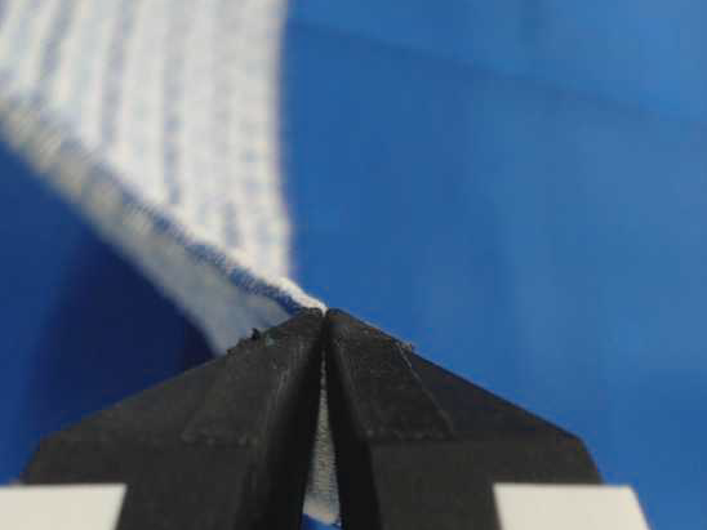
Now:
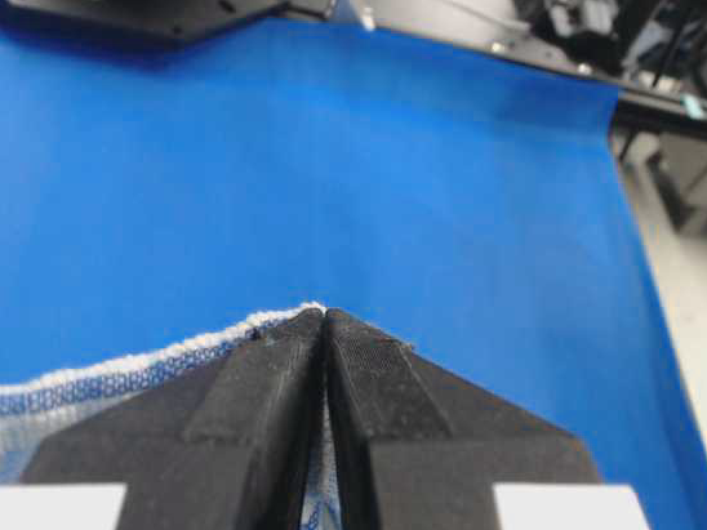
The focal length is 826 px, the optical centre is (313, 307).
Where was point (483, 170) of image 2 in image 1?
out of view
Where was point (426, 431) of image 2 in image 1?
on the gripper
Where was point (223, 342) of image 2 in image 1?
moved
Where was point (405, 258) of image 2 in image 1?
out of view
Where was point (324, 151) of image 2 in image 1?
out of view
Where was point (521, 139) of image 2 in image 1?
out of view
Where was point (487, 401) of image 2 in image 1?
on the gripper
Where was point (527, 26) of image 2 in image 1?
out of view
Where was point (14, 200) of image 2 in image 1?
out of view
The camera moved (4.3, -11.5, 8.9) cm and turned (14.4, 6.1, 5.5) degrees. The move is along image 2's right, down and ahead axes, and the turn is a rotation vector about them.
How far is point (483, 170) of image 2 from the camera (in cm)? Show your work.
Match in image 1: out of view, so can't triangulate
Depth by eye ≈ 46.9 cm
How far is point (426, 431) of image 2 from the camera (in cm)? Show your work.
Match in image 1: it moves with the camera, so can't triangulate
Depth by eye ≈ 9.7 cm
